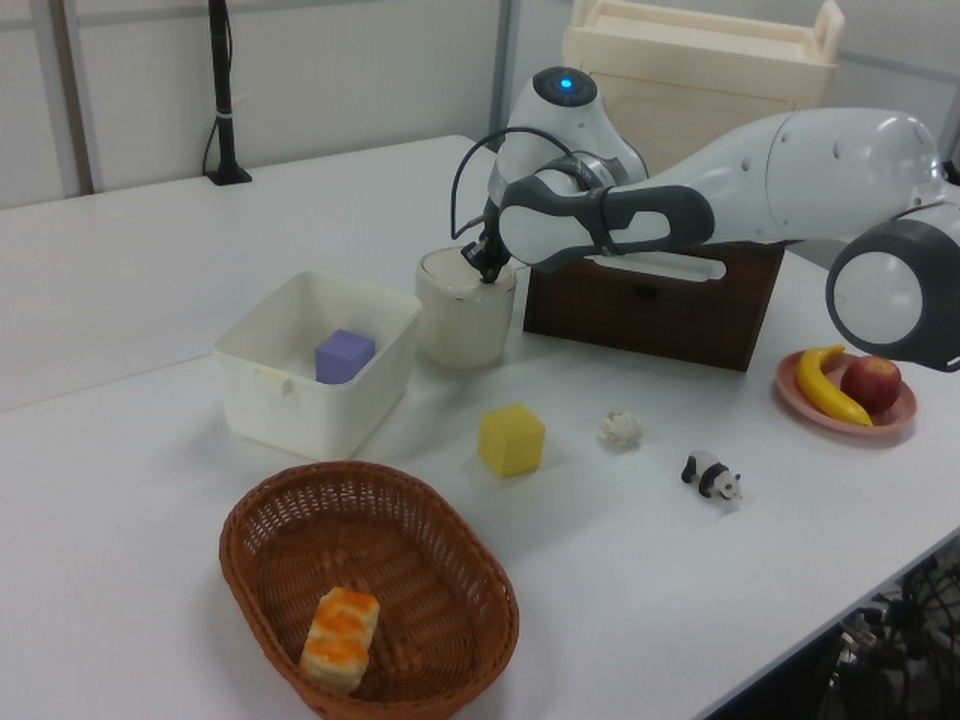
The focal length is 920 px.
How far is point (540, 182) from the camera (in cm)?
93.4
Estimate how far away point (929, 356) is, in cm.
65.1
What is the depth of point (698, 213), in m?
0.801
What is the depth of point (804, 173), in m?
0.736
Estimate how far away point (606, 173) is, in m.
0.955
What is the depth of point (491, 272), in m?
1.242
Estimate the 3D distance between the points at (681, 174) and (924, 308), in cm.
25.5
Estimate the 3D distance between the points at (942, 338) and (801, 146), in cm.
19.8
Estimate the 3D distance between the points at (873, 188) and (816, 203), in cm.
4.7
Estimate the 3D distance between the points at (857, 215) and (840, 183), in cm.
2.9
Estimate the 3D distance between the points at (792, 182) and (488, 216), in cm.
45.7
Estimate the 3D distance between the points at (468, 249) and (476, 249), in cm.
1.1
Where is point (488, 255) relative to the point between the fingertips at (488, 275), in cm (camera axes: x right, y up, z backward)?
0.0, 2.2, 4.6
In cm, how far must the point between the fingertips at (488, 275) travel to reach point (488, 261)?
5.6
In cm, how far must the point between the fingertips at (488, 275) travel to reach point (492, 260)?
6.2
